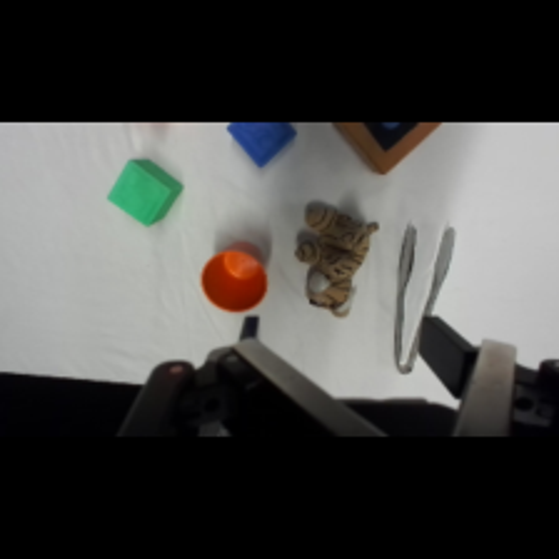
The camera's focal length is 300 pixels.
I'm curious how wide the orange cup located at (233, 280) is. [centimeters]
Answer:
approximately 8.9 cm
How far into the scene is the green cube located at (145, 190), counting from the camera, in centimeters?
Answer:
approximately 35.9 cm
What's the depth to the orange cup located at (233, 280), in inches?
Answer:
approximately 17.2 in
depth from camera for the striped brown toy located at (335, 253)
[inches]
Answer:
approximately 15.2 in
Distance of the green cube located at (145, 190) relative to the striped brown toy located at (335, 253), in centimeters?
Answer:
approximately 24.3 cm
